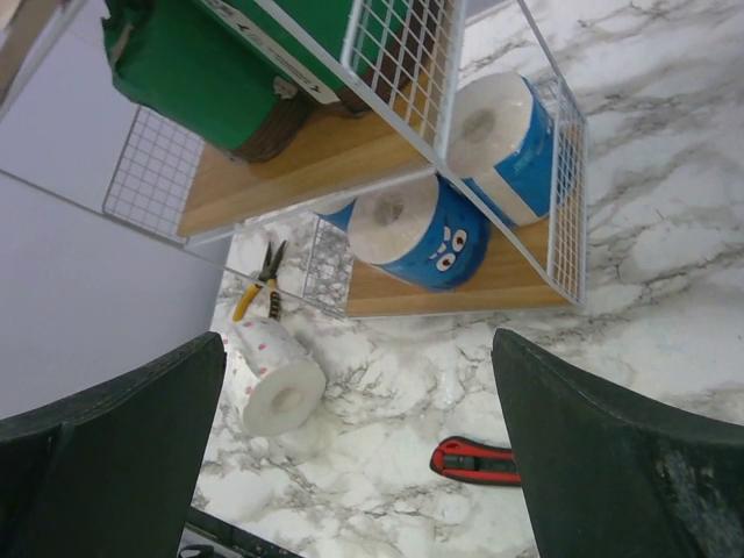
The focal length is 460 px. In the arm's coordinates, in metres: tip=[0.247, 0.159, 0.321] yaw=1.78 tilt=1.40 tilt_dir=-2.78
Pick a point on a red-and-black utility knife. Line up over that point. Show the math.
Red-and-black utility knife: at (463, 459)
Spot straight below the gripper: (619, 438)
Gap right in the picture ~ -0.132 m
Gap up in the picture ~ -0.008 m
Picture right, in the arm's axes = (cos(yaw), sin(yaw)) = (cos(1.78), sin(1.78)) = (-0.208, 0.978)
Picture up, in the arm's axes = (-sin(yaw), cos(yaw)) = (-0.978, -0.208)
Move = gap right * picture right + gap up * picture up = -0.132 * (-0.208, 0.978) + (-0.008) * (-0.978, -0.208) = (0.035, -0.127) m
Goal = tip + move = (0.247, 0.159) + (0.035, -0.127) = (0.282, 0.032) m
Length of the move = sqrt(0.035**2 + (-0.127)**2) = 0.132 m
Already lined up (within 0.02 m)? 0.132 >= 0.02, so no
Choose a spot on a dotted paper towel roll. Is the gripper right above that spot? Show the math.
Dotted paper towel roll: at (277, 386)
Spot straight below the gripper: (619, 438)
Gap right in the picture ~ -0.337 m
Gap up in the picture ~ 0.084 m
Picture right, in the arm's axes = (cos(yaw), sin(yaw)) = (cos(1.78), sin(1.78)) = (-0.208, 0.978)
Picture up, in the arm's axes = (-sin(yaw), cos(yaw)) = (-0.978, -0.208)
Move = gap right * picture right + gap up * picture up = -0.337 * (-0.208, 0.978) + 0.084 * (-0.978, -0.208) = (-0.012, -0.347) m
Goal = tip + move = (0.247, 0.159) + (-0.012, -0.347) = (0.235, -0.188) m
Length of the move = sqrt((-0.012)**2 + (-0.347)**2) = 0.347 m
Lined up (within 0.02 m)? 0.347 >= 0.02, so no
